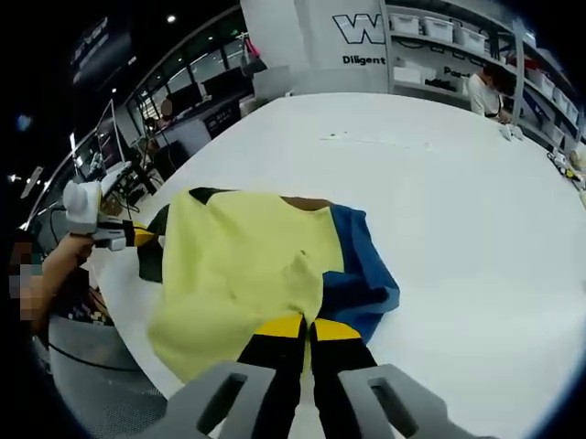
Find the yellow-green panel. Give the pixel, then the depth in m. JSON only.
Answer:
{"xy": [243, 265], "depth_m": 0.212}

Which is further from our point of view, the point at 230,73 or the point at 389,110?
the point at 230,73

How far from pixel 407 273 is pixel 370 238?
59 mm

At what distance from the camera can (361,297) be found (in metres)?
0.141

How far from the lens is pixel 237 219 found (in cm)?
25.3

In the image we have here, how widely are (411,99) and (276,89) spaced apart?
1.712 m

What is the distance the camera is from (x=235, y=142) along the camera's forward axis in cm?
53.4

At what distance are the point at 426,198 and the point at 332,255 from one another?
177mm

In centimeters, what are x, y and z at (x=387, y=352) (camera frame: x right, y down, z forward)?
(7.8, 11.5, 14.0)

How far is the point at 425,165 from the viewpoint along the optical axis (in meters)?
0.299

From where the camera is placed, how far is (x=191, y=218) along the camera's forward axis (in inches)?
9.98

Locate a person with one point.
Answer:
[482,91]

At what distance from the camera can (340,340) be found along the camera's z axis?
8.1 cm

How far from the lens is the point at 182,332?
145 millimetres

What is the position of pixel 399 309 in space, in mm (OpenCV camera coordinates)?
(96, 81, 165)

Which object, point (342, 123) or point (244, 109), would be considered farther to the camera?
point (244, 109)

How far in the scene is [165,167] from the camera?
1.902 m

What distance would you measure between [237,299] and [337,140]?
0.386m

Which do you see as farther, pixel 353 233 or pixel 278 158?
pixel 278 158
